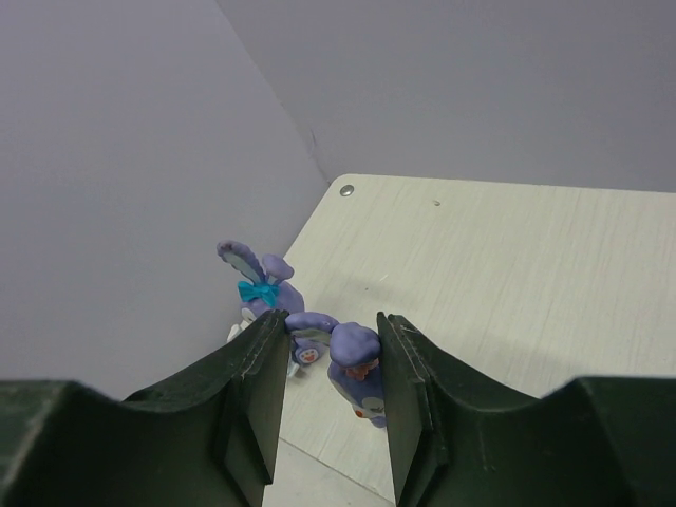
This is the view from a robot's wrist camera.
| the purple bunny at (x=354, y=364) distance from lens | 13.6cm |
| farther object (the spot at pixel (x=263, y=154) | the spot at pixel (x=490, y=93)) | The spot at pixel (x=263, y=154) |
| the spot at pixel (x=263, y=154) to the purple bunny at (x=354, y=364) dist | 61.8cm |
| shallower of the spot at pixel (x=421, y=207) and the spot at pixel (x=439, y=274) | The spot at pixel (x=439, y=274) |
